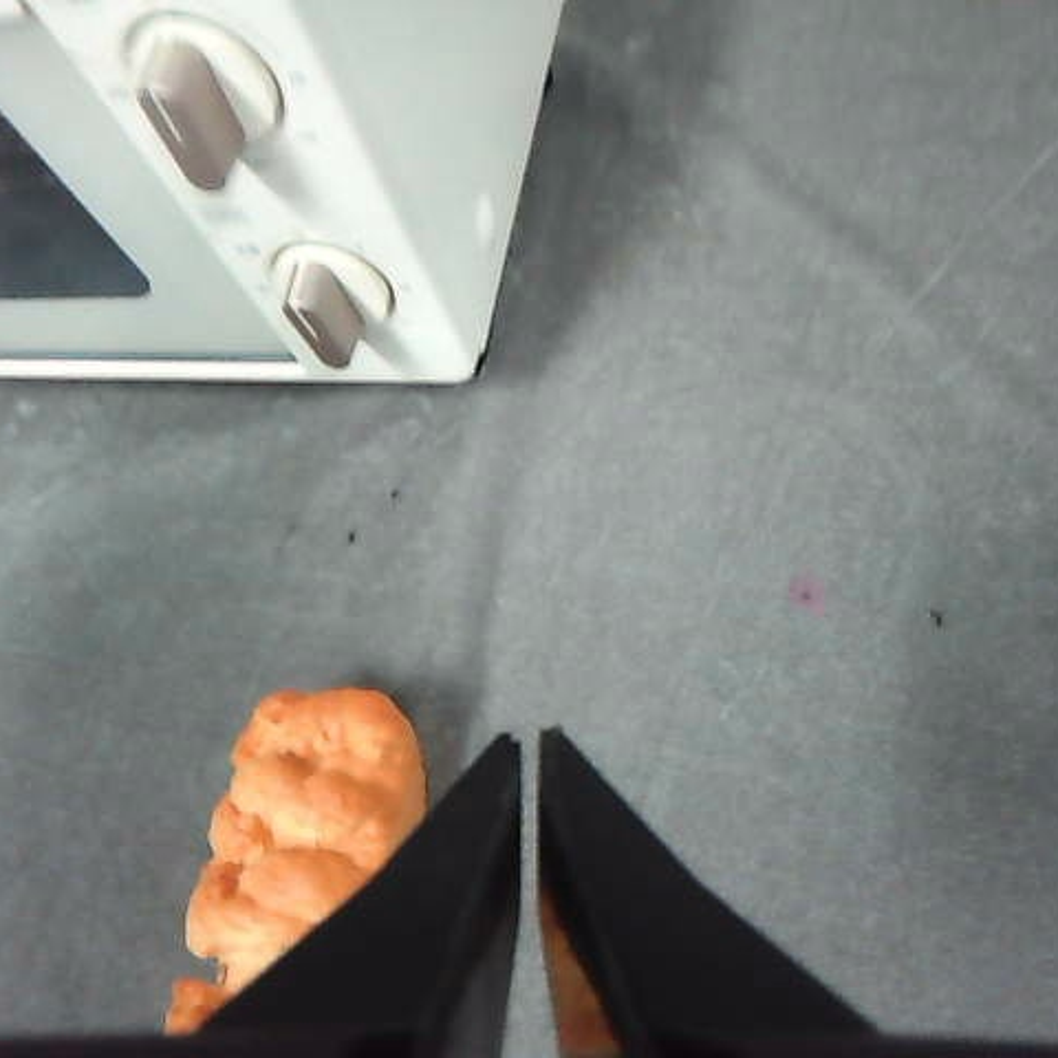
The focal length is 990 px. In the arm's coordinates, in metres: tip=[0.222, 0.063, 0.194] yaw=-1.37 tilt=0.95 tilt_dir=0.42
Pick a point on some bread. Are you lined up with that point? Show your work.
Bread: at (298, 847)
Spot straight below the gripper: (710, 965)
Error right in the image ≈ -0.100 m
Error up in the image ≈ 0.025 m
Image right, in the arm's axes = (cos(yaw), sin(yaw)) = (cos(-1.37), sin(-1.37)) = (0.199, -0.980)
Image up, in the arm's axes = (-sin(yaw), cos(yaw)) = (0.980, 0.199)
Move = error right · image right + error up · image up = -0.100 · (0.199, -0.980) + 0.025 · (0.980, 0.199) = (0.005, 0.103) m
Goal = tip + move = (0.222, 0.063) + (0.005, 0.103) = (0.227, 0.166) m
Length of the move = √(0.005² + 0.103²) = 0.103 m
Lined up (within 0.02 m)? 0.103 ≥ 0.02, so no
